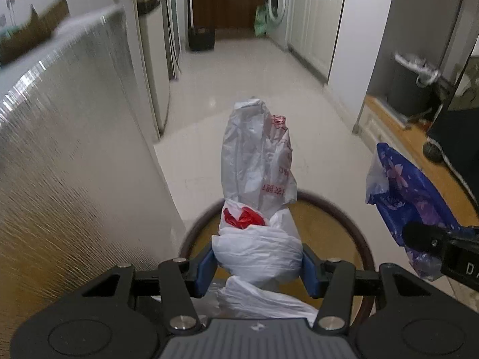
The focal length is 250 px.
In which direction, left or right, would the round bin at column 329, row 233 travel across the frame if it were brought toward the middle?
left

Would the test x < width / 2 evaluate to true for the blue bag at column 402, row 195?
no

